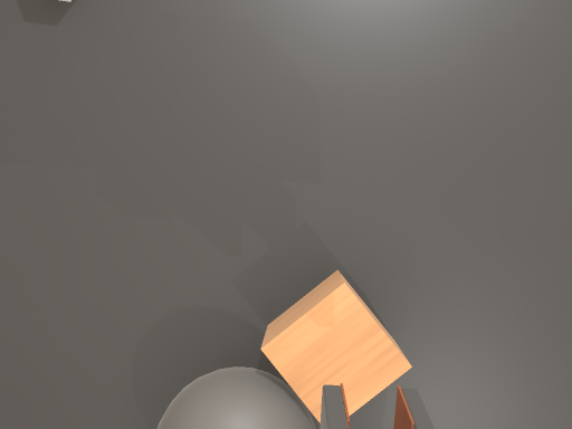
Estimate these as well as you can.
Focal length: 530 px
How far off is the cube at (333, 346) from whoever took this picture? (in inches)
8.1 inches
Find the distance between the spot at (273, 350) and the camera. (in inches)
8.2 inches
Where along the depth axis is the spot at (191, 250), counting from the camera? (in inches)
9.8 inches
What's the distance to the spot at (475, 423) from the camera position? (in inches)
9.7 inches
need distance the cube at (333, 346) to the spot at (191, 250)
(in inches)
3.3 inches
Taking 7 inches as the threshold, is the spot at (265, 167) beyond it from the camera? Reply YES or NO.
YES
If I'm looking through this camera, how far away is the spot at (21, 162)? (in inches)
9.9 inches
